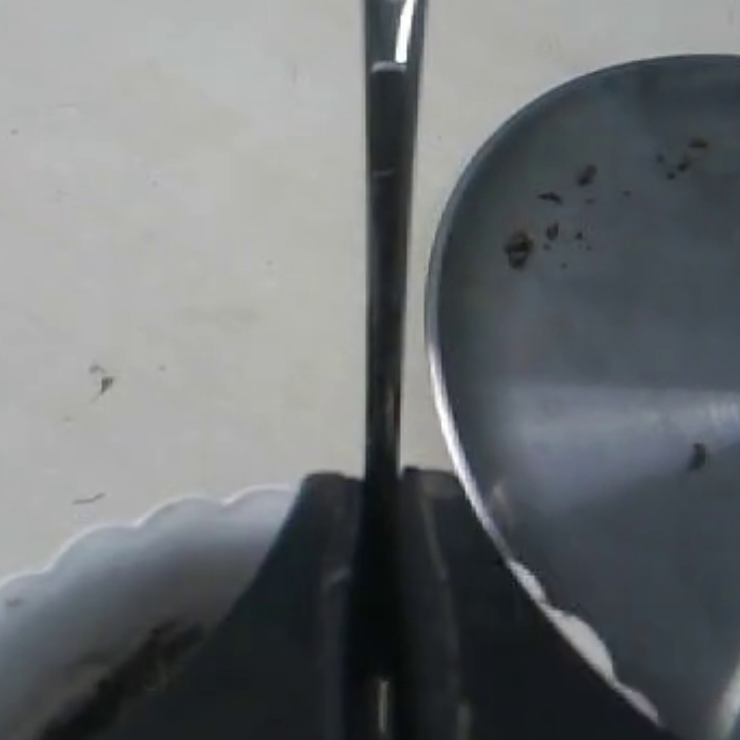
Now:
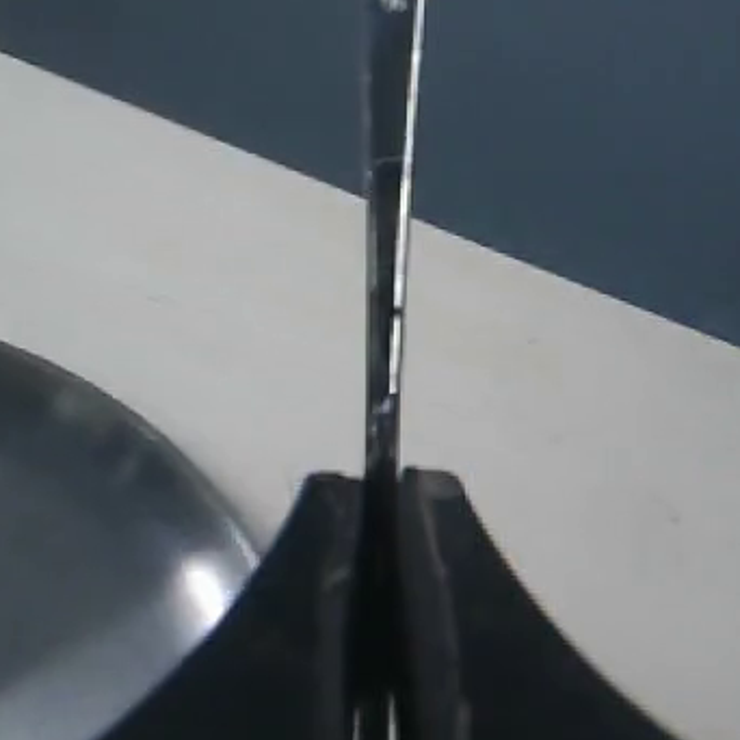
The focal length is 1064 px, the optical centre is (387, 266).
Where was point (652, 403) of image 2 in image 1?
out of view
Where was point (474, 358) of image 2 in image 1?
out of view
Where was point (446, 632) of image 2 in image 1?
on the gripper
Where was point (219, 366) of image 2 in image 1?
out of view
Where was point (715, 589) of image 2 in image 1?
out of view
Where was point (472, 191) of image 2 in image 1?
out of view
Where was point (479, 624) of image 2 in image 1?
on the gripper
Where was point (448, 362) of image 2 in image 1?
out of view
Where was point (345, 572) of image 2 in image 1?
on the gripper
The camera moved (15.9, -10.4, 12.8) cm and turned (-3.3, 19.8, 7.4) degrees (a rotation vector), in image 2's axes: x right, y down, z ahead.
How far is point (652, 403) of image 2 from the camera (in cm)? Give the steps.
In image 1: out of view, so can't triangulate
Estimated depth ~ 38.7 cm
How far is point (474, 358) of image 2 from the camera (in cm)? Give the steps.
In image 1: out of view, so can't triangulate
Estimated depth ~ 36.7 cm
